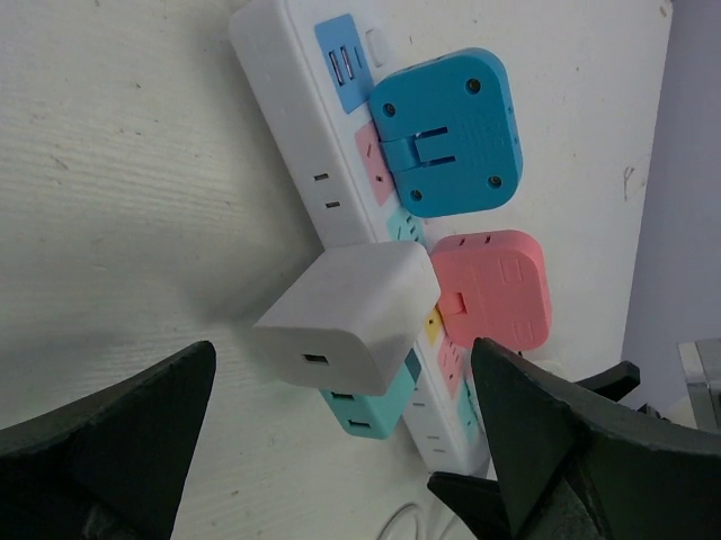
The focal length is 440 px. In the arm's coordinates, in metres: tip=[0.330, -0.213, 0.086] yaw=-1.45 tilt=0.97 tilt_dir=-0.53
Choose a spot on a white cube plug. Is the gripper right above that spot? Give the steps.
White cube plug: at (344, 315)
Where the gripper would land: (343, 346)
Error right in the picture ≈ 0.001 m
Error up in the picture ≈ 0.011 m
Picture right, in the arm's axes = (cos(yaw), sin(yaw)) = (cos(-1.45), sin(-1.45)) = (0.121, -0.993)
Picture up, in the arm's axes = (-sin(yaw), cos(yaw)) = (0.993, 0.121)
Move = error right × picture right + error up × picture up = 0.001 × (0.121, -0.993) + 0.011 × (0.993, 0.121) = (0.011, 0.000) m
Goal = tip + move = (0.330, -0.213) + (0.011, 0.000) = (0.341, -0.213) m
Length of the move = √(0.011² + 0.000²) = 0.011 m
Lined up (within 0.02 m)? 0.011 < 0.02, so yes
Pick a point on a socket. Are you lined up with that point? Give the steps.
Socket: at (295, 101)
Where the gripper would land: (343, 346)
Error right in the picture ≈ 0.008 m, after correcting for the viewing angle (in raw pixels, the point is left of the landing spot)
Error up in the picture ≈ 0.088 m
Picture right, in the arm's axes = (cos(yaw), sin(yaw)) = (cos(-1.45), sin(-1.45)) = (0.121, -0.993)
Picture up, in the arm's axes = (-sin(yaw), cos(yaw)) = (0.993, 0.121)
Move = error right × picture right + error up × picture up = 0.008 × (0.121, -0.993) + 0.088 × (0.993, 0.121) = (0.088, 0.003) m
Goal = tip + move = (0.330, -0.213) + (0.088, 0.003) = (0.418, -0.210) m
Length of the move = √(0.088² + 0.003²) = 0.088 m
Lined up (within 0.02 m)? 0.088 ≥ 0.02, so no
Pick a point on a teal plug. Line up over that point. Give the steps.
Teal plug: at (361, 407)
Where the gripper would land: (343, 346)
Error right in the picture ≈ 0.026 m
Error up in the picture ≈ -0.035 m
Picture right, in the arm's axes = (cos(yaw), sin(yaw)) = (cos(-1.45), sin(-1.45)) = (0.121, -0.993)
Picture up, in the arm's axes = (-sin(yaw), cos(yaw)) = (0.993, 0.121)
Move = error right × picture right + error up × picture up = 0.026 × (0.121, -0.993) + (-0.035) × (0.993, 0.121) = (-0.032, -0.030) m
Goal = tip + move = (0.330, -0.213) + (-0.032, -0.030) = (0.298, -0.243) m
Length of the move = √((-0.032)² + (-0.030)²) = 0.044 m
Lined up already (within 0.02 m)? 0.044 ≥ 0.02, so no
